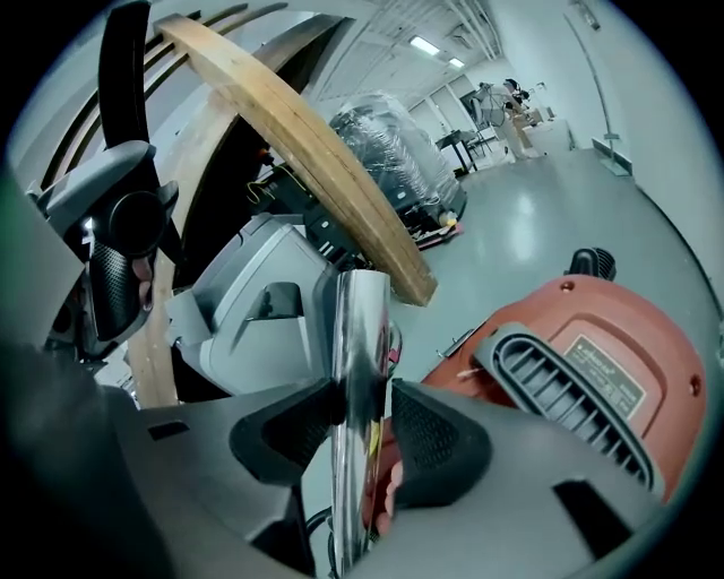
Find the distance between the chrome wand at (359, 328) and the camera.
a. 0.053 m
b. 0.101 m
b
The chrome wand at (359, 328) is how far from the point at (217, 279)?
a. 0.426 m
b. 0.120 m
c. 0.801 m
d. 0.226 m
a
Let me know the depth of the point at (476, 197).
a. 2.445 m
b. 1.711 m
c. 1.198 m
c
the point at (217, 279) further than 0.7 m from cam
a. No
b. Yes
a
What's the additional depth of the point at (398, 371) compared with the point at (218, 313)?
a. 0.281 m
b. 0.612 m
a
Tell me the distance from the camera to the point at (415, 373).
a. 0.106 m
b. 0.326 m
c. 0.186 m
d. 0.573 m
d
